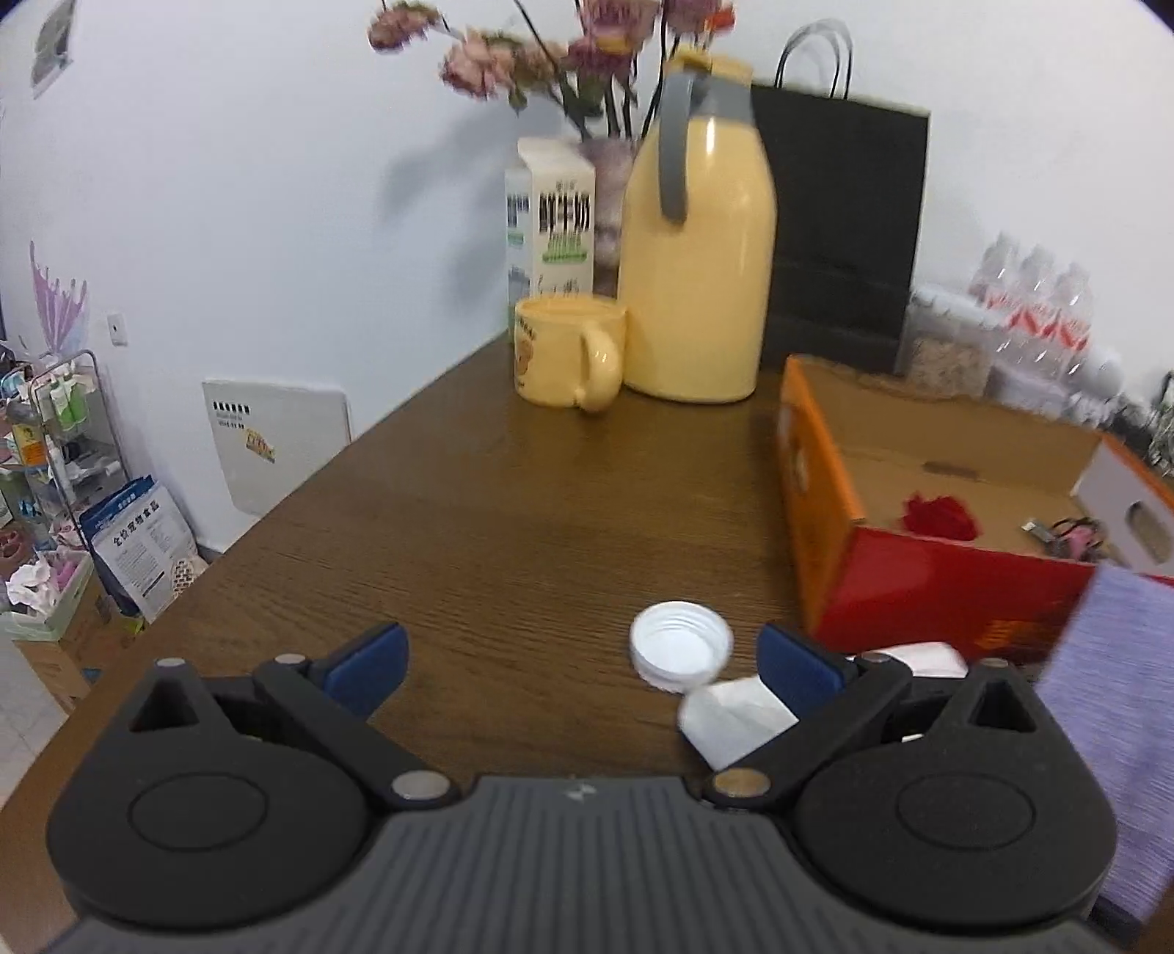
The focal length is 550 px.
deeper of the box near 552,180 and the white plastic lid near 679,643: The box
the white plastic lid near 679,643 grip opening: 4 cm
the white plastic lid near 679,643 to the box near 552,180 dist: 45 cm
